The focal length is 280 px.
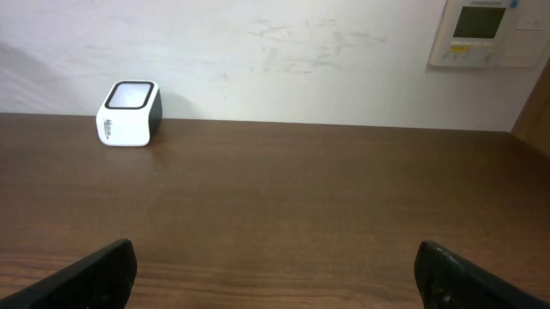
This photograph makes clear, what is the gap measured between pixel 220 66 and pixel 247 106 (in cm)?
10.0

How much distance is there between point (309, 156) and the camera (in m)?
0.50

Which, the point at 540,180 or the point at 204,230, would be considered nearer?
the point at 204,230

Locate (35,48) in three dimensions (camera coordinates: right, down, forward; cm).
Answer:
(-48.1, -21.3, 56.1)

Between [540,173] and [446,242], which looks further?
[540,173]

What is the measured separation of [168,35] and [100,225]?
0.38 metres

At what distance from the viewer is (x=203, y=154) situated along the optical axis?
0.50m

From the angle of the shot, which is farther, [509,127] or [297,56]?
[509,127]

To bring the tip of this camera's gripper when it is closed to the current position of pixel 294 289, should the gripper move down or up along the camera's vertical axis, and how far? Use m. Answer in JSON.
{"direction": "down", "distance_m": 0.099}

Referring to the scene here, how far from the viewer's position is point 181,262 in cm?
29.4

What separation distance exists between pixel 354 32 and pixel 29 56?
660mm

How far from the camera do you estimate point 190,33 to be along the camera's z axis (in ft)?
1.78

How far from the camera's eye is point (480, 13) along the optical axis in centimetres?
50.6

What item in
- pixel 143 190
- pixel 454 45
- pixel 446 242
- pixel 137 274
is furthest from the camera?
pixel 454 45

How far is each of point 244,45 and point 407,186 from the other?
0.40 m

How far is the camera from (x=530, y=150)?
0.56m

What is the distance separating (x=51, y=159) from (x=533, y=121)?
930mm

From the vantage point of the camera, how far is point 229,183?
1.386 ft

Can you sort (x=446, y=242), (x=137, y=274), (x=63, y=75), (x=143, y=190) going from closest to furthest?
(x=137, y=274), (x=446, y=242), (x=143, y=190), (x=63, y=75)

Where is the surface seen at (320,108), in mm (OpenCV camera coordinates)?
(107, -99, 616)

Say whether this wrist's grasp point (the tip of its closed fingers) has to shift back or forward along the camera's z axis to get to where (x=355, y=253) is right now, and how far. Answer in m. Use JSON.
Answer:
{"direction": "forward", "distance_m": 0.220}

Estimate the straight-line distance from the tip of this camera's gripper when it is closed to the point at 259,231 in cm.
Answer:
25.0

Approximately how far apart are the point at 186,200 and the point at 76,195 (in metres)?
0.15

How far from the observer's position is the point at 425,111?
0.61 meters

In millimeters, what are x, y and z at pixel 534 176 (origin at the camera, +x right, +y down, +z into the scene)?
(450, 39, 475)

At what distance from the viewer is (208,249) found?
0.31 metres

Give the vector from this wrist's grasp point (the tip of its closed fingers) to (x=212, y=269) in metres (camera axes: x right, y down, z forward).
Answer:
(-0.062, 0.086, 0.193)
